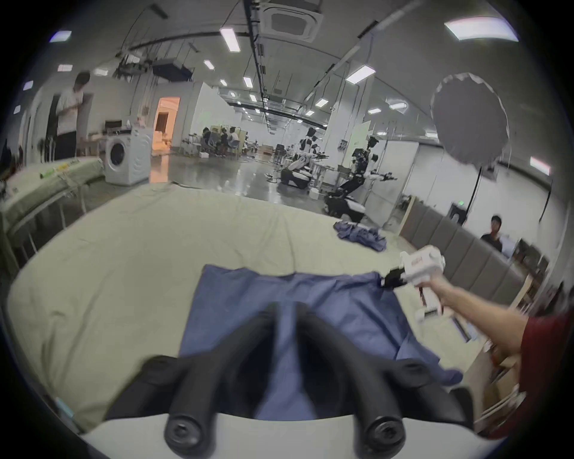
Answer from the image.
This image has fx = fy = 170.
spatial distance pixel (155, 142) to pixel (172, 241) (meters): 7.88
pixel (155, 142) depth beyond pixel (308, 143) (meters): 1.37
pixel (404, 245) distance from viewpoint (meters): 1.09
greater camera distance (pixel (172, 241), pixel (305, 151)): pixel (305, 151)
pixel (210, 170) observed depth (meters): 3.68
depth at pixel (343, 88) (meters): 4.59
